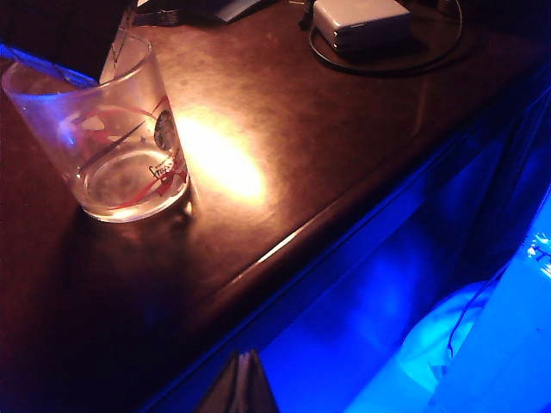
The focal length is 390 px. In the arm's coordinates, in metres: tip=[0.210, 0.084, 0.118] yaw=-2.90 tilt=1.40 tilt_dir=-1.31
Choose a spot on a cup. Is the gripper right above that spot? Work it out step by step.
Cup: at (108, 135)
Going straight down, the gripper lands: below the picture
Gap right in the picture: about -0.086 m
Gap up in the picture: about 0.130 m
Picture right, in the arm's axes = (cos(yaw), sin(yaw)) = (cos(-2.90), sin(-2.90)) = (-0.971, -0.239)
Picture up, in the arm's axes = (-sin(yaw), cos(yaw)) = (0.239, -0.971)
Move = gap right * picture right + gap up * picture up = -0.086 * (-0.971, -0.239) + 0.130 * (0.239, -0.971) = (0.115, -0.106) m
Goal = tip + move = (0.210, 0.084) + (0.115, -0.106) = (0.325, -0.022) m
Distance to move = sqrt(0.115^2 + (-0.106)^2) = 0.156 m
Lined up (within 0.02 m)? 0.156 >= 0.02, so no
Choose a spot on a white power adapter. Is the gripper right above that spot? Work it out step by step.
White power adapter: at (353, 25)
Going straight down, the gripper lands: below the picture
Gap right in the picture: about 0.069 m
Gap up in the picture: about 0.354 m
Picture right, in the arm's axes = (cos(yaw), sin(yaw)) = (cos(-2.90), sin(-2.90)) = (-0.971, -0.239)
Picture up, in the arm's axes = (-sin(yaw), cos(yaw)) = (0.239, -0.971)
Move = gap right * picture right + gap up * picture up = 0.069 * (-0.971, -0.239) + 0.354 * (0.239, -0.971) = (0.018, -0.360) m
Goal = tip + move = (0.210, 0.084) + (0.018, -0.360) = (0.228, -0.276) m
Distance to move = sqrt(0.018^2 + (-0.360)^2) = 0.360 m
Lined up (within 0.02 m)? 0.360 >= 0.02, so no
